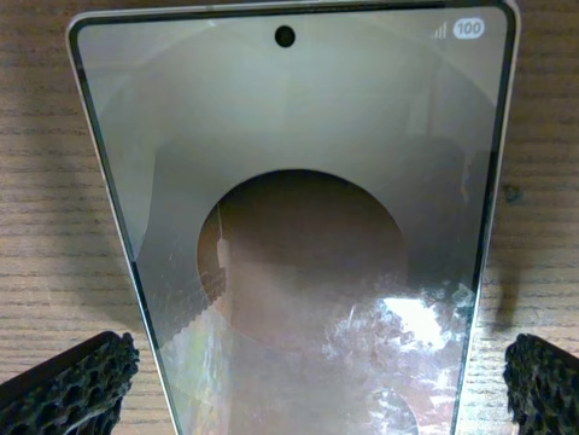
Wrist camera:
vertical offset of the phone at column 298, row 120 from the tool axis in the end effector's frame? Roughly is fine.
up by 2 in
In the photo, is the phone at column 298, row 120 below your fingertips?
no
